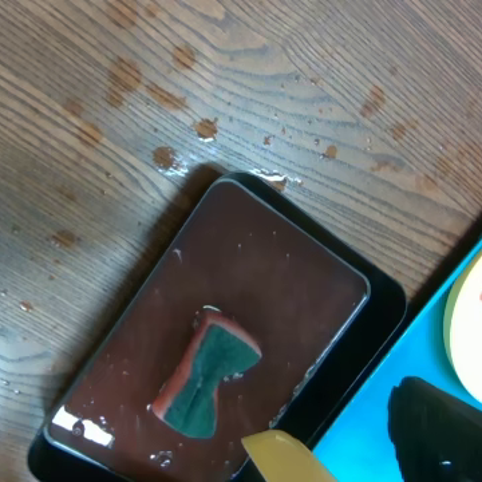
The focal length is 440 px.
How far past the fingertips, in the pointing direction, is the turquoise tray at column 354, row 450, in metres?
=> 0.204 metres
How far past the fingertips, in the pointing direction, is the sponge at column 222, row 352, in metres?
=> 0.189 metres
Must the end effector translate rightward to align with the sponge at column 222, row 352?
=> yes
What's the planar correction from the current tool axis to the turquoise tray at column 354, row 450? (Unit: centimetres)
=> right by 16.0 centimetres and down by 27.7 centimetres
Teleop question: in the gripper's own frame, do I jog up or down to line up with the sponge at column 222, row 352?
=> down
